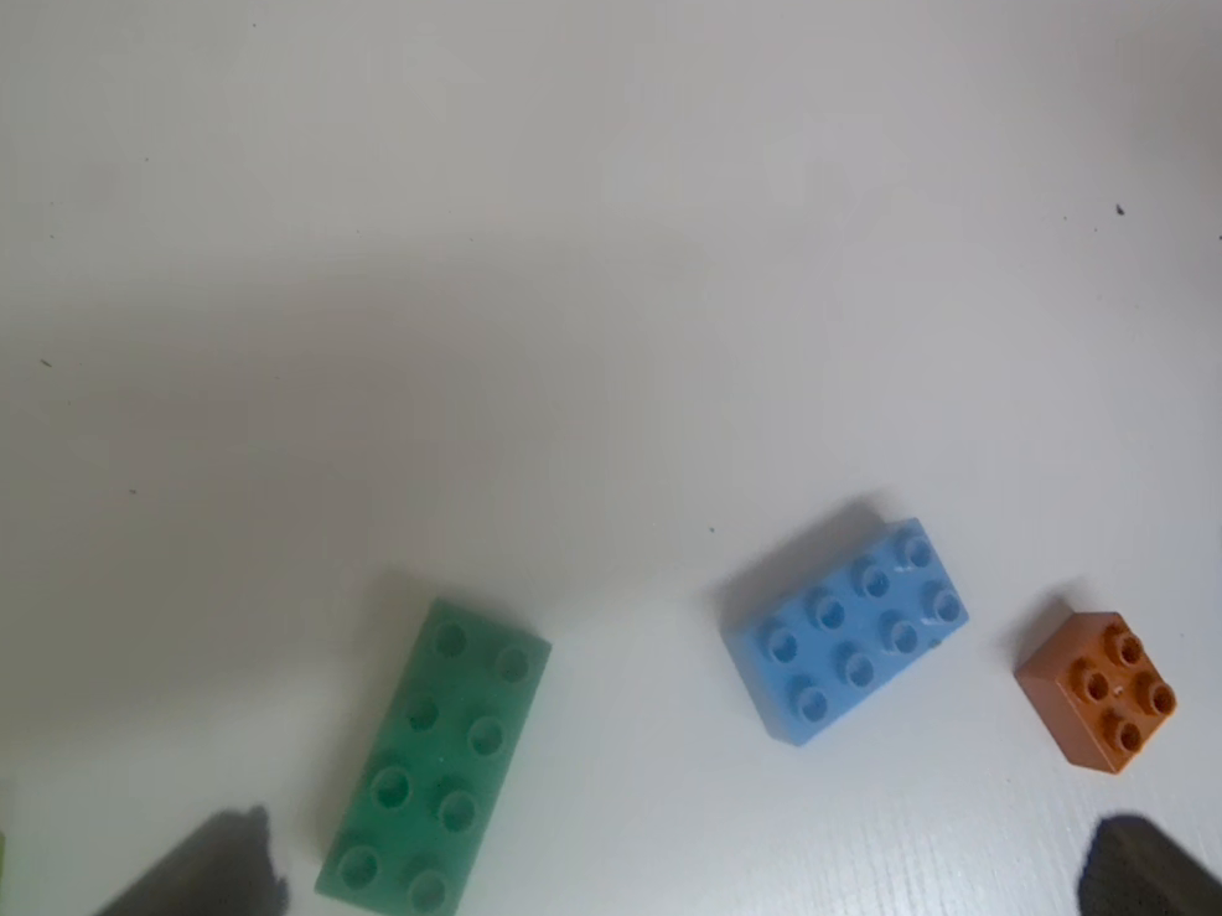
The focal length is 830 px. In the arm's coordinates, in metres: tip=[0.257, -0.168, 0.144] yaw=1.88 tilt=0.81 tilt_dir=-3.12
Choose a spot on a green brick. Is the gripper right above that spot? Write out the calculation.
Green brick: at (434, 766)
Where the gripper would land: (541, 747)
Error right in the picture ≈ -0.027 m
Error up in the picture ≈ -0.001 m
Picture right, in the arm's axes = (cos(yaw), sin(yaw)) = (cos(1.88), sin(1.88)) = (-0.304, 0.953)
Picture up, in the arm's axes = (-sin(yaw), cos(yaw)) = (-0.953, -0.304)
Move = error right · picture right + error up · picture up = -0.027 · (-0.304, 0.953) + (-0.001) · (-0.953, -0.304) = (0.009, -0.025) m
Goal = tip + move = (0.257, -0.168) + (0.009, -0.025) = (0.266, -0.193) m
Length of the move = √(0.009² + (-0.025)²) = 0.027 m
Lined up (within 0.02 m)? 0.027 ≥ 0.02, so no
